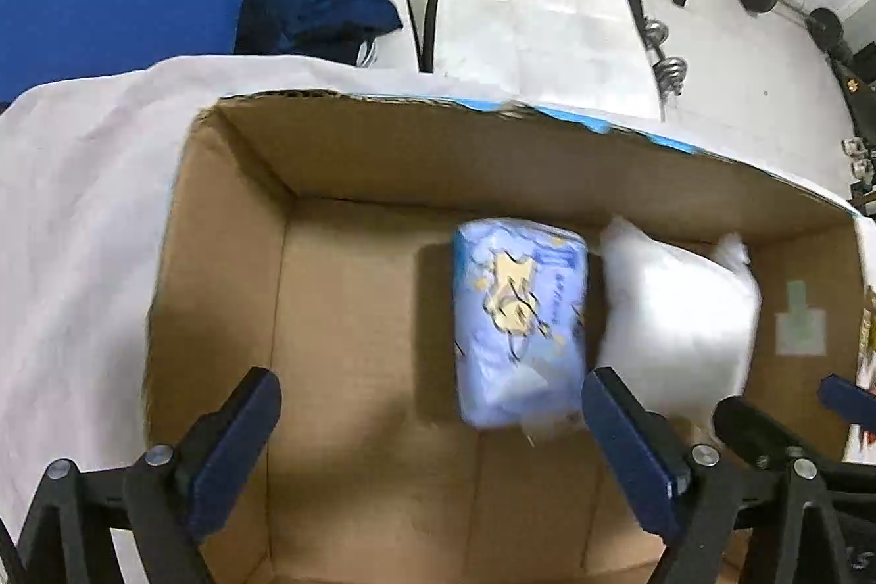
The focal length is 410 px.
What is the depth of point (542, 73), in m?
0.613
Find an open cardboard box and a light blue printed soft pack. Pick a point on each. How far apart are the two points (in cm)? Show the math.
Open cardboard box: pixel (230, 271), depth ≈ 16.0 cm
Light blue printed soft pack: pixel (519, 323), depth ≈ 18.8 cm
Difference in the image plane ≈ 13.1 cm
Depth difference = 18.8 − 16.0 = 2.8 cm
Total distance = √(difference in the image plane² + depth difference²) = √(13.1² + 2.8²) = 13.4 cm
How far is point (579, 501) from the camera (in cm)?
21.4
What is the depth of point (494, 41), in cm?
61.6
